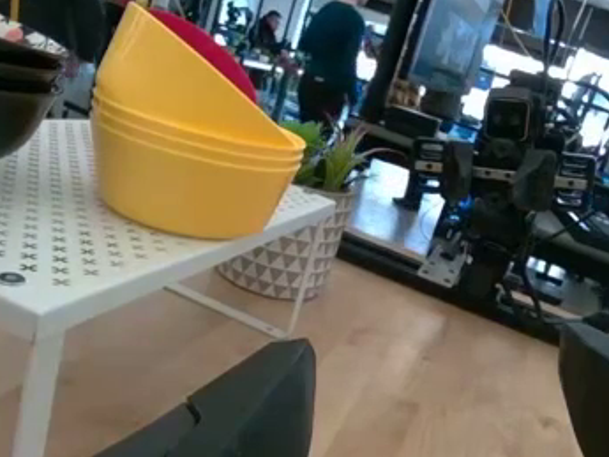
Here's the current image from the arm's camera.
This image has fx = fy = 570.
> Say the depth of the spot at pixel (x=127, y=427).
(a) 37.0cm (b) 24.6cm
(a) 37.0cm
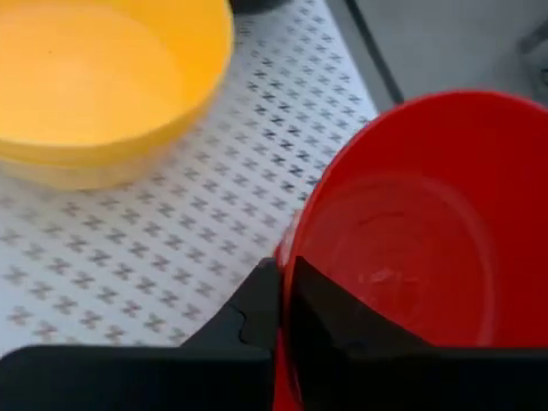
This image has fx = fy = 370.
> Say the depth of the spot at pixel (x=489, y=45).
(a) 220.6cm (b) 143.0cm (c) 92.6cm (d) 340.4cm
(a) 220.6cm
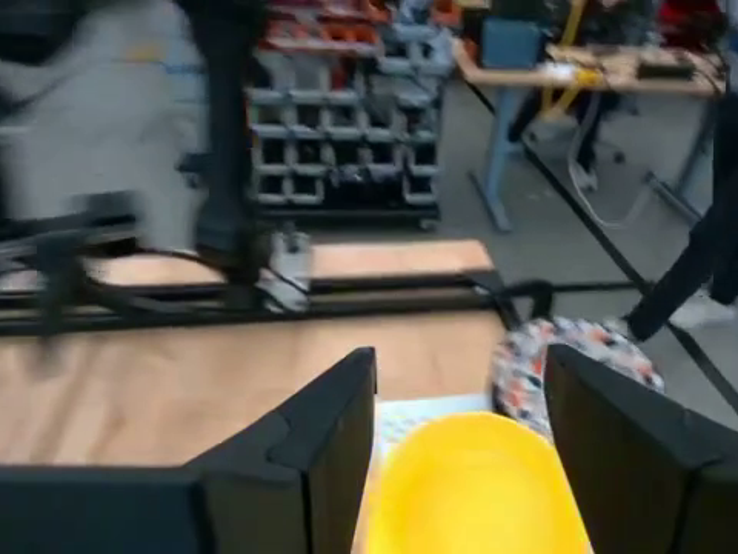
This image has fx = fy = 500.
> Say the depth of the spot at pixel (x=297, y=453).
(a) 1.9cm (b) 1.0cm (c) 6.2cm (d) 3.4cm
(c) 6.2cm
